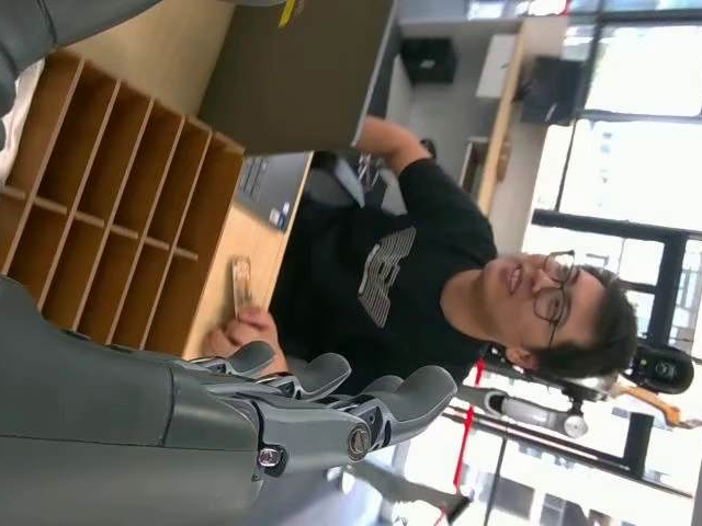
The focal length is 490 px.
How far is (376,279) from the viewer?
85.8 cm

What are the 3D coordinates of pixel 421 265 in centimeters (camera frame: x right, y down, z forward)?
(11.9, 0.5, 85.3)

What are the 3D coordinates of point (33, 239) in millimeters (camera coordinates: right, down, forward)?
(-236, -18, 344)

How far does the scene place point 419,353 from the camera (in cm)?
84.8

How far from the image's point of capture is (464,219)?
87.0 cm

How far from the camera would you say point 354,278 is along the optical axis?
86.6 cm

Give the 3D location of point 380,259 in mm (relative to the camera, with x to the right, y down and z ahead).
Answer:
(49, -7, 862)

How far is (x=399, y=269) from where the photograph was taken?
85.6 centimetres

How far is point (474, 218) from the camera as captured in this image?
0.875 meters

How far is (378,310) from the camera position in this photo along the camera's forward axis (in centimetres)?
85.4

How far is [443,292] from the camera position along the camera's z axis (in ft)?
2.777

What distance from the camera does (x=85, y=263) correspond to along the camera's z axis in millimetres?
362

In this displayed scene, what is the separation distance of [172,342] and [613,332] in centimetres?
62.3
